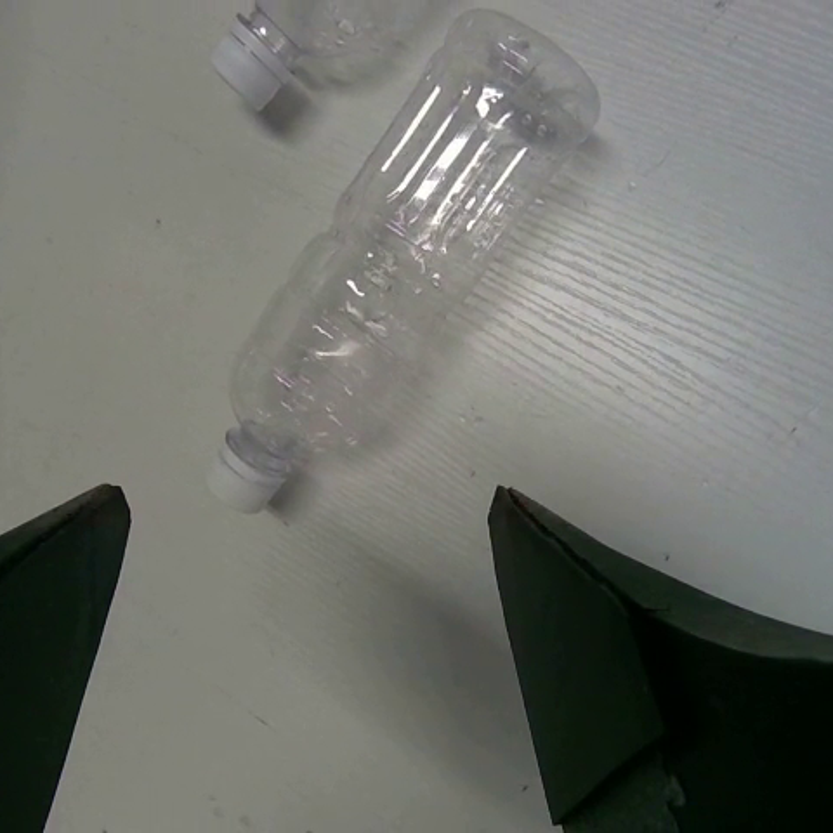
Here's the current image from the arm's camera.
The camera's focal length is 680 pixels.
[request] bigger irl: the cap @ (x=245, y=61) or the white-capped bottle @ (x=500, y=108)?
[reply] the white-capped bottle
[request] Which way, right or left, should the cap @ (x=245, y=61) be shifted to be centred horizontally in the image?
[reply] right
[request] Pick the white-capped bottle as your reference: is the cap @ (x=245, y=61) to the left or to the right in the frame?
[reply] left
